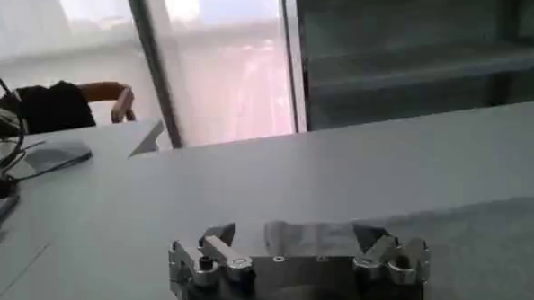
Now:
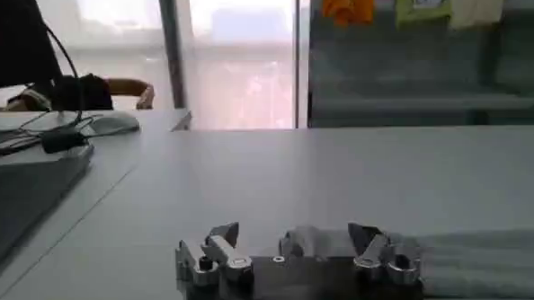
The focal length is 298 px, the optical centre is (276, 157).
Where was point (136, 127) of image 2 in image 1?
[86, 156]
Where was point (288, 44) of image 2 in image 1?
[275, 23]
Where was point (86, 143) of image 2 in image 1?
[13, 190]
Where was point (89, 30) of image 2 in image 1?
[54, 33]
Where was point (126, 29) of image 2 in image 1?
[94, 26]
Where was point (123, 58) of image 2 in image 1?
[97, 60]
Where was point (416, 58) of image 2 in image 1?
[424, 20]
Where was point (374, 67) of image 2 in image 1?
[376, 37]
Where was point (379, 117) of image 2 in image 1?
[387, 93]
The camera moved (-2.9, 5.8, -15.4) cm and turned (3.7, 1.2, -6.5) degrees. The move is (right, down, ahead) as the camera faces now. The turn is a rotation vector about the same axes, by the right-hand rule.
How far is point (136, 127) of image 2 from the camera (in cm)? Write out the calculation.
In image 1: (86, 156)
Lens distortion: small
With the camera's turn undone = (86, 156) rotated by (-3.7, -1.2, 6.5) degrees = (77, 153)
Parallax in x = 77 − 136 = -59 px
Pixels from centre = 77 − 276 = -199 px
Depth = (focal length × move right − pixels from centre × move ahead) ÷ parallax = (298 × (-2.9) − (-199) × (-15.4)) ÷ (-59) = (-864.2 − 3064.6) ÷ (-59) = -3928.8 ÷ (-59) = 66.6 cm
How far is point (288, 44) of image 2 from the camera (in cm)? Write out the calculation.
In image 1: (275, 23)
Lens distortion: small
With the camera's turn undone = (275, 23) rotated by (-3.7, -1.2, 6.5) degrees = (283, 46)
Parallax in x = 283 − 288 = -5 px, too small to triangulate
Estimated depth ≈ 163.2 cm
